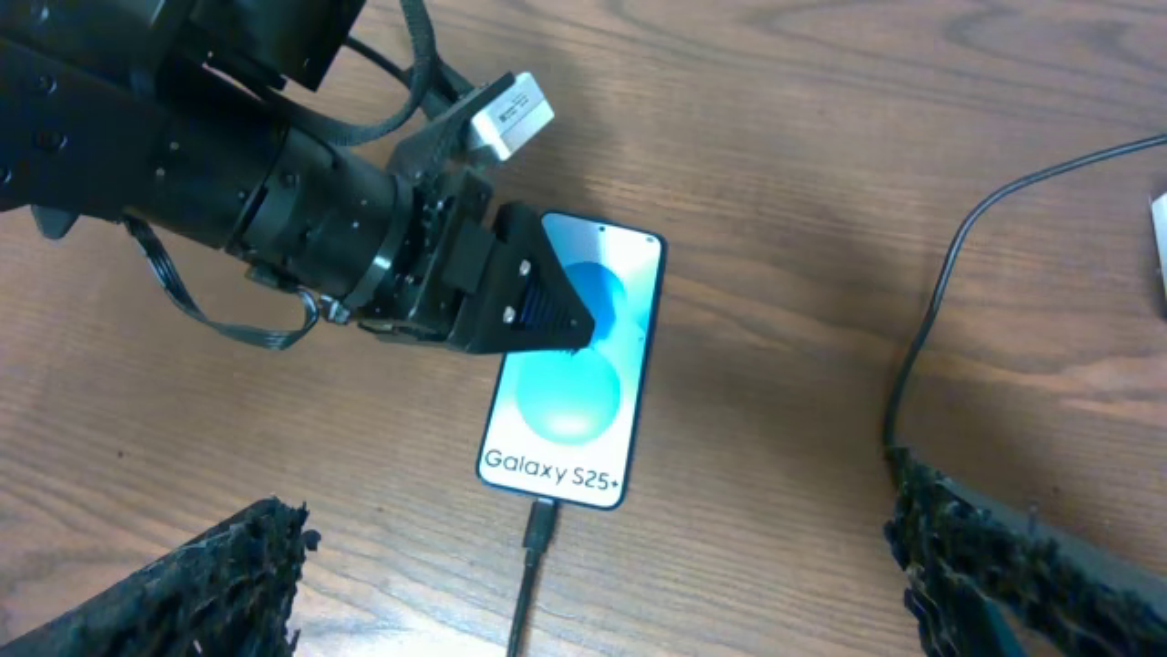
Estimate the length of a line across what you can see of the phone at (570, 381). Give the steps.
Physical span ≈ 15.8 cm
Endpoints: (547, 497), (603, 222)
Span in the image = √((603 − 547)² + (497 − 222)²) = 281 px
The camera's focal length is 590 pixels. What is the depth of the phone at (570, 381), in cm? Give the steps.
Distance = focal length × physical span ÷ span in the image = 590 × 15.8 ÷ 281 = 33.2 cm
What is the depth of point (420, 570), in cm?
29.2
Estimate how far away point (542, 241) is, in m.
0.251
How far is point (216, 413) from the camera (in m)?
0.327
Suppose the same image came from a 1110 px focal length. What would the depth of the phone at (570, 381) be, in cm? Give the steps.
Distance = focal length × physical span ÷ span in the image = 1110 × 15.8 ÷ 281 = 62.4 cm
